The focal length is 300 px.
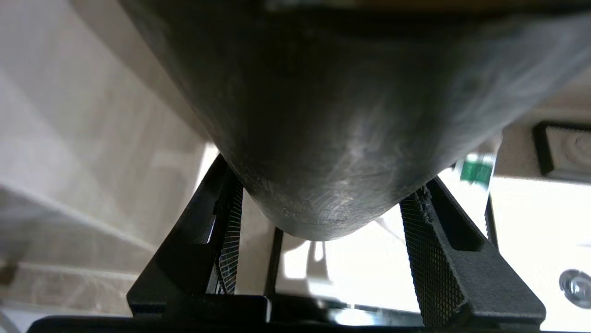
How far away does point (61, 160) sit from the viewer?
154 mm

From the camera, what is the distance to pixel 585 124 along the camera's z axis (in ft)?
1.296

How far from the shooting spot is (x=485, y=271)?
0.246 feet

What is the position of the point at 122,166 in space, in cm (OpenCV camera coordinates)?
(-11.8, -0.1, 20.4)

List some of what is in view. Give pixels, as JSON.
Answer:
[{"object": "dark cup", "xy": [323, 115]}]

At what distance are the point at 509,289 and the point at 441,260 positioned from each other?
1.6cm

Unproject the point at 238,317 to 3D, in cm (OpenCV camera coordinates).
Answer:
(-1.2, 3.1, 6.2)

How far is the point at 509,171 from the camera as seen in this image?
0.390m

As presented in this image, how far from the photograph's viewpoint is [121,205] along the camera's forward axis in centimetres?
20.6

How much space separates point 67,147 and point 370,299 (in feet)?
0.826

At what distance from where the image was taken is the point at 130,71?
20.4 centimetres

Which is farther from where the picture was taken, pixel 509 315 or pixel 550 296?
pixel 550 296

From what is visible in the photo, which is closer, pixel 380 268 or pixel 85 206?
pixel 85 206

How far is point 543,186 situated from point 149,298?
472 mm

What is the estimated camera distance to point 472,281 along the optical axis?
0.239 ft

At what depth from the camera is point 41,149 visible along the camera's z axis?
142 mm

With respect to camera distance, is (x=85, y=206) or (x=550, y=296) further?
(x=550, y=296)

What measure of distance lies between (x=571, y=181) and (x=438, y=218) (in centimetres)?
41.9
